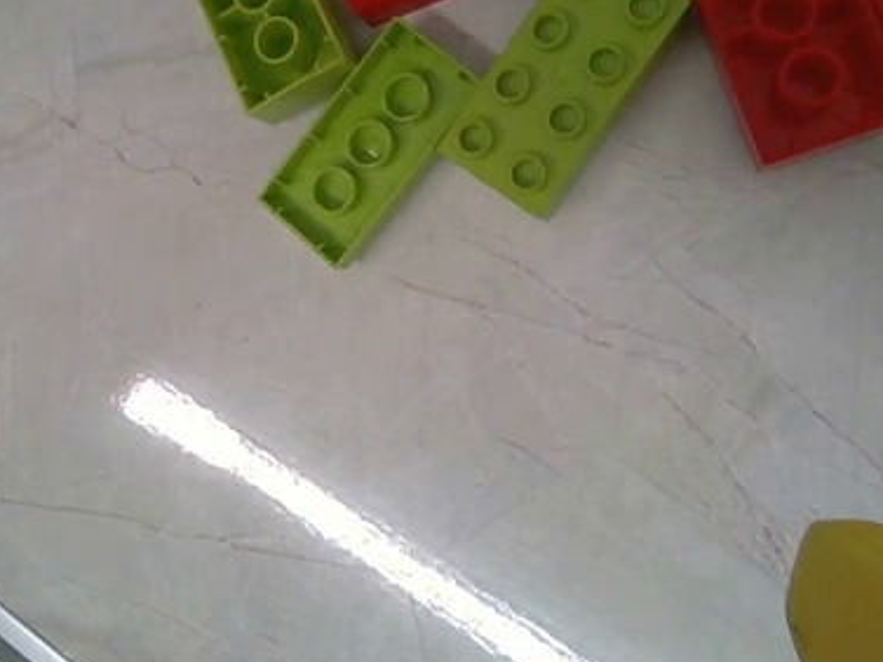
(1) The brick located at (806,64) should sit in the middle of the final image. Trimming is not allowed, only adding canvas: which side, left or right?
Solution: Right.
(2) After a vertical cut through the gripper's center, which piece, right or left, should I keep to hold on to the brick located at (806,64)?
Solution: Right.
